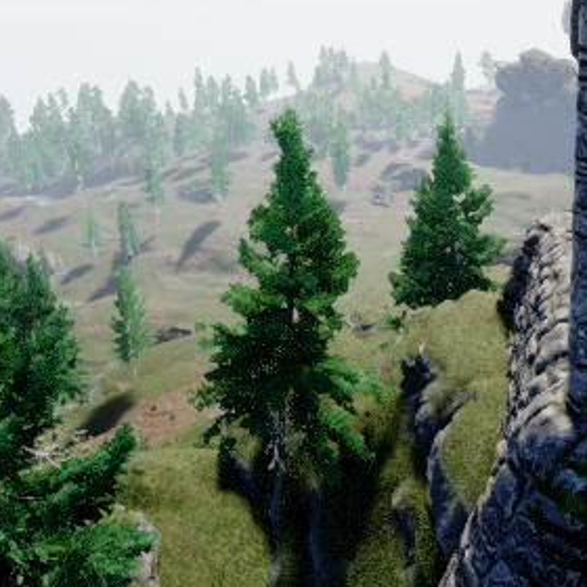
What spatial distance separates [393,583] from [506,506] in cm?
552

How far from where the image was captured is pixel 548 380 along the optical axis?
38.8 feet

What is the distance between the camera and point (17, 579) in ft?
34.9

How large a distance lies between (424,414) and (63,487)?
10747 millimetres

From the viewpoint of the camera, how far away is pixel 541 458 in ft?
33.8

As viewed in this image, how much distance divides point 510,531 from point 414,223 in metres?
25.5

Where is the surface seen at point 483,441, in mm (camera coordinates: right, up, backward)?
(3818, -2885, -14955)

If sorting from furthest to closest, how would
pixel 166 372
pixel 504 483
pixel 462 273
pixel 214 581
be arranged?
1. pixel 166 372
2. pixel 462 273
3. pixel 214 581
4. pixel 504 483

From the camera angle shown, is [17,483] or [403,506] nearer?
[17,483]

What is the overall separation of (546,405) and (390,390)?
7.97 metres

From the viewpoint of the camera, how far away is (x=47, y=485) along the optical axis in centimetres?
940

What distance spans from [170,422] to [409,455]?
106 ft

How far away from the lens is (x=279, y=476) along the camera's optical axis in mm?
18635

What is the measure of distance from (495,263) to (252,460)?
59689 mm

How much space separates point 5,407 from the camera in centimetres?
936

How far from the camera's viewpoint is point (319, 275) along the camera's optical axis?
1673 centimetres

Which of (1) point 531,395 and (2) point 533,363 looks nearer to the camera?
(1) point 531,395

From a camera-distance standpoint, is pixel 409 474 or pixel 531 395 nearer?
pixel 531 395

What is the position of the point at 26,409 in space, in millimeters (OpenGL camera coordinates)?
(-3593, -1495, -8973)

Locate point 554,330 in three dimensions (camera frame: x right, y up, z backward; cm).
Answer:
(463, -53, -1287)

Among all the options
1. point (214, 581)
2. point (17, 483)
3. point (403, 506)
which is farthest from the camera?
point (214, 581)

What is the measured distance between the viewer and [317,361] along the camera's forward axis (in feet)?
54.6

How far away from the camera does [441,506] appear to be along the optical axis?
1419 cm
